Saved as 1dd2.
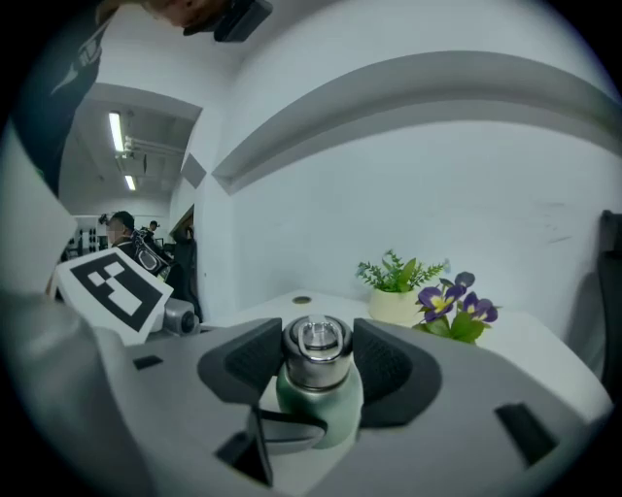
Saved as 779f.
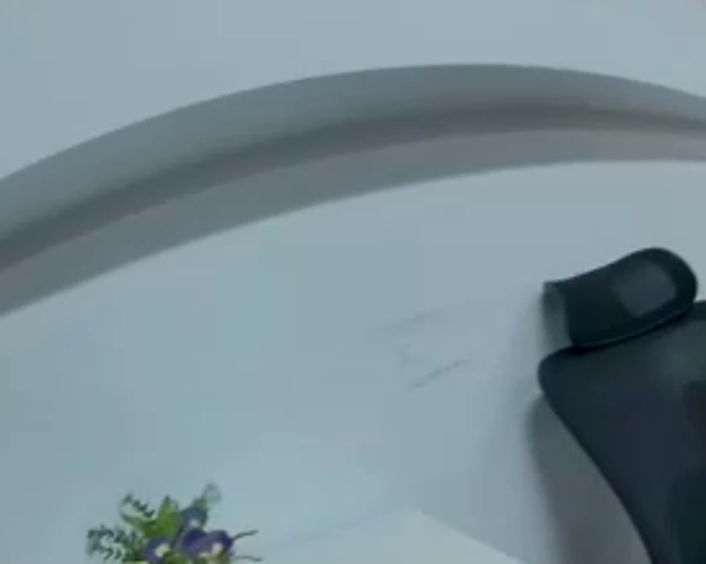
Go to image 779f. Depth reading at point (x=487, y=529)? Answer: Maybe 26.4 inches.
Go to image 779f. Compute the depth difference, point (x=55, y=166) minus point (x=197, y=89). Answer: My estimate is -3.5 inches.
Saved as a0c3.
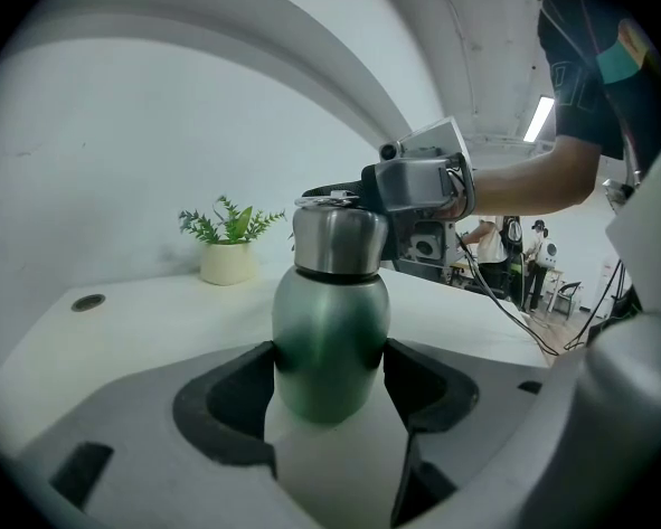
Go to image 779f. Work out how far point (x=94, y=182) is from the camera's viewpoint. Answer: I'd say 24.6 inches.
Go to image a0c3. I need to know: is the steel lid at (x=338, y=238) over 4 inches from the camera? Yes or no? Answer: No.
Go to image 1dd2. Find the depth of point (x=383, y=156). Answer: Roughly 15.7 inches from the viewpoint.
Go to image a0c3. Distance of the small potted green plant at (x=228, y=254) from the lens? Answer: 11.2 inches, roughly.
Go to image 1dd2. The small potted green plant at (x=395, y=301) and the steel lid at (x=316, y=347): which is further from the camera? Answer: The small potted green plant.
